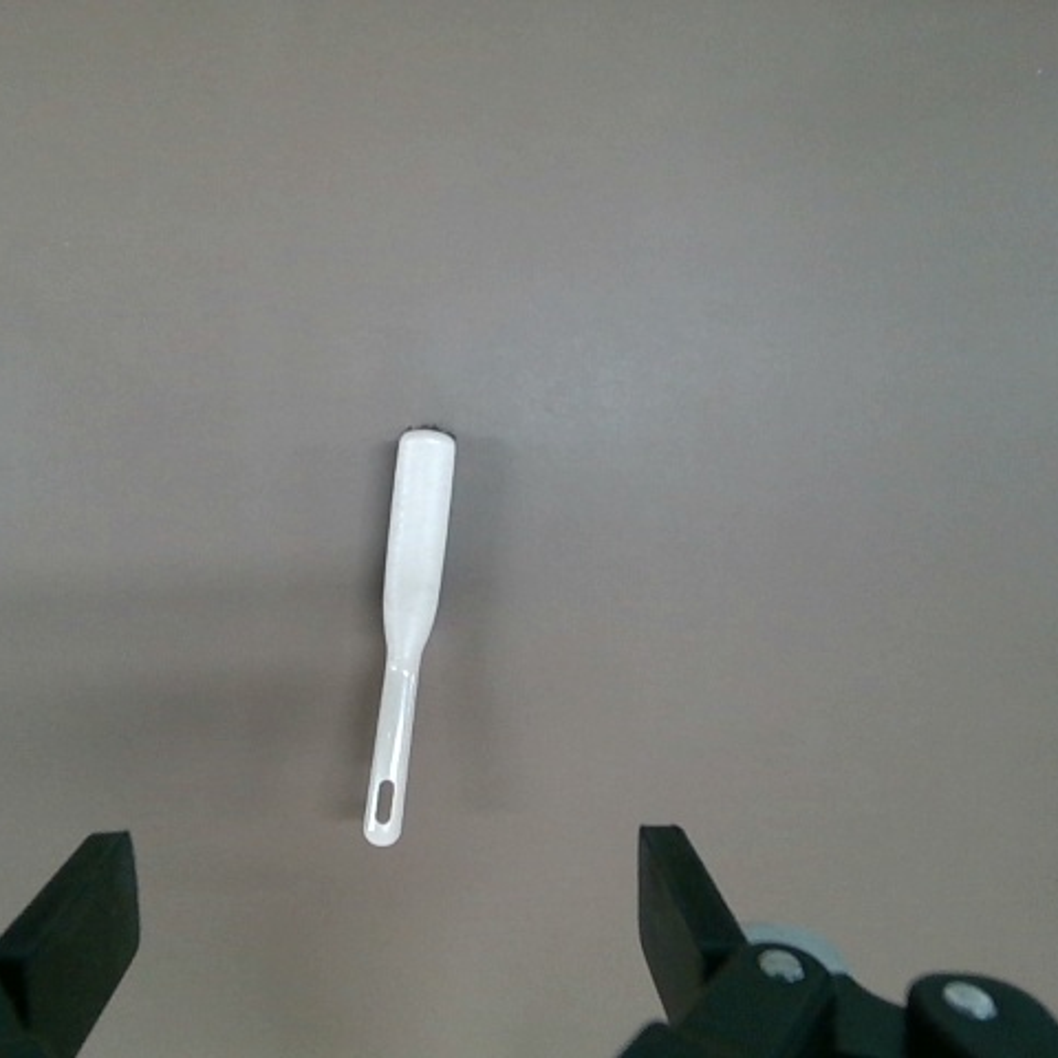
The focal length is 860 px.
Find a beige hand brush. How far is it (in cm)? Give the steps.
Position in the image: (406, 631)
Opposite edges: (385, 844), (428, 427)
Size in pixels = √((428 − 385)² + (844 − 427)²) = 419 px
Actual size ≈ 27.6 cm
Depth = focal length × actual size ÷ size in pixels = 860 × 27.6 ÷ 419 = 56.6 cm
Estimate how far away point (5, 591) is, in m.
0.63
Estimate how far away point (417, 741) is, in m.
0.64
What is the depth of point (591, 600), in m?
0.62
